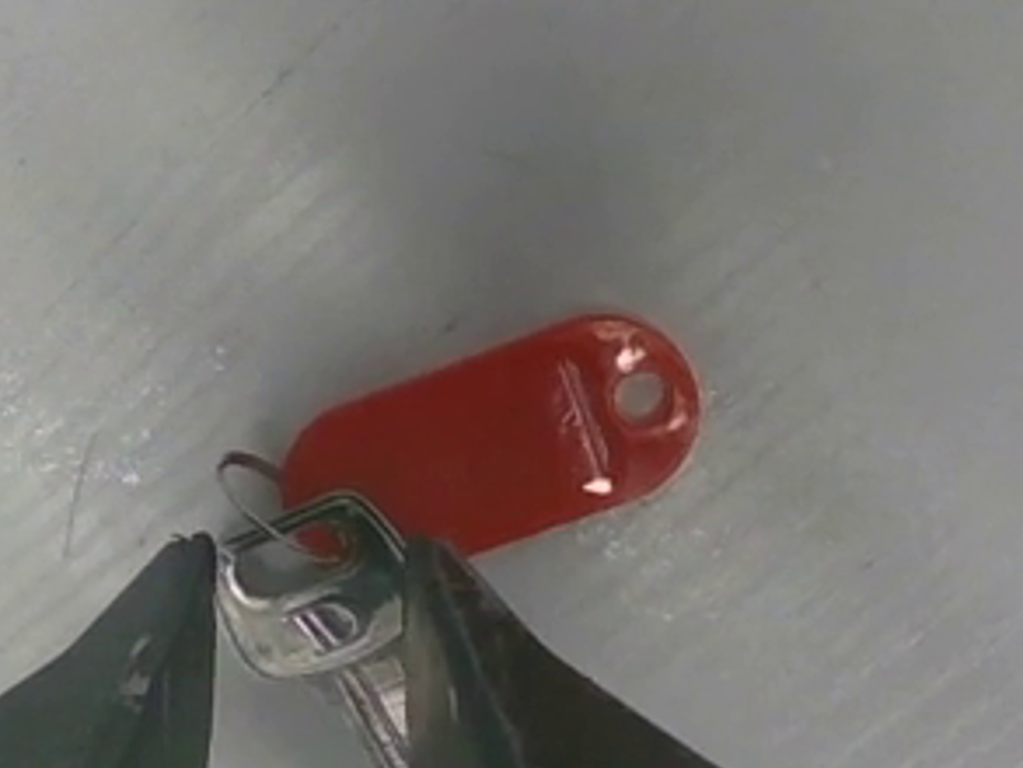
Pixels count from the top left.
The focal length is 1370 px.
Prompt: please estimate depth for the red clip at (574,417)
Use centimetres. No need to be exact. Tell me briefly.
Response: The red clip at (574,417) sits 15 centimetres from the camera.

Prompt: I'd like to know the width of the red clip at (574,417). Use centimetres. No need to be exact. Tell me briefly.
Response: Measured across, the red clip at (574,417) comes to 2 centimetres.

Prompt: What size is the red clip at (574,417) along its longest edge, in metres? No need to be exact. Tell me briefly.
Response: The longest visible dimension of the red clip at (574,417) is 0.04 metres.

